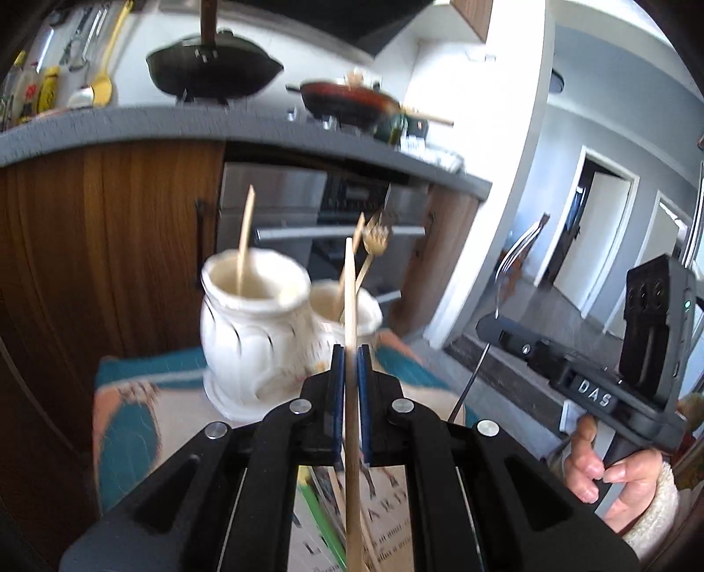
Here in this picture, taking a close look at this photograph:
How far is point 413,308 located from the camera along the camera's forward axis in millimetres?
1073

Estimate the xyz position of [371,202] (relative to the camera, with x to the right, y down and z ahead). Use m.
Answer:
(0.052, -0.197, 0.598)

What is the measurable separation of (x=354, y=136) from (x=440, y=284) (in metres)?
0.853

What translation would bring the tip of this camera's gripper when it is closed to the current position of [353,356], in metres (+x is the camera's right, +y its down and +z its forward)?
(0.003, -0.004, -0.010)

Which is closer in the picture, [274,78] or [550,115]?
[274,78]

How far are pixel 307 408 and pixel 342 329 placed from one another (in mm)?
153

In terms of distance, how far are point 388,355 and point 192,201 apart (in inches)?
14.55

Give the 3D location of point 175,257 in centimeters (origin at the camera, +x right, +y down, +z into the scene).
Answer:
(-27.0, -4.9, 36.0)

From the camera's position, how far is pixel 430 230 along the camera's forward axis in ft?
2.795

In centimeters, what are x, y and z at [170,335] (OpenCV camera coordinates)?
(-32.4, 8.5, 41.4)

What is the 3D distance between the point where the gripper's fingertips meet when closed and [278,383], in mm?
108

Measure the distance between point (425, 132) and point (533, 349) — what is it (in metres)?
1.257

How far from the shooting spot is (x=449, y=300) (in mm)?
1229

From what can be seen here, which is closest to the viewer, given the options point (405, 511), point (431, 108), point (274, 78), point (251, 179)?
point (405, 511)

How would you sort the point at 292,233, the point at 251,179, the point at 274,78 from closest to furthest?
the point at 251,179 < the point at 292,233 < the point at 274,78

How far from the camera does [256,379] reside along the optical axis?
19.4cm

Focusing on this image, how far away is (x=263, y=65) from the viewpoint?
1.396 ft

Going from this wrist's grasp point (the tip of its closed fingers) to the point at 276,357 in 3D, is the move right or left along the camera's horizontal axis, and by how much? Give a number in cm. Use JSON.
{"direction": "left", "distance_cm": 5.4}

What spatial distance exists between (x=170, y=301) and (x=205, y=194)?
188 mm

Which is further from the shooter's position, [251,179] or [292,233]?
[292,233]

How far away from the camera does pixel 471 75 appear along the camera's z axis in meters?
0.863

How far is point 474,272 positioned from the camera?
111.2 centimetres

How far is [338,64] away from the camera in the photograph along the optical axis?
0.839 metres

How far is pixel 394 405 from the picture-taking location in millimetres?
79

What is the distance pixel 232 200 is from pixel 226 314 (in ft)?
0.917

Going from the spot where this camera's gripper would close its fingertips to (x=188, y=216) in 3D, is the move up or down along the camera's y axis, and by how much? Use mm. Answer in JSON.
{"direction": "up", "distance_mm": 142}
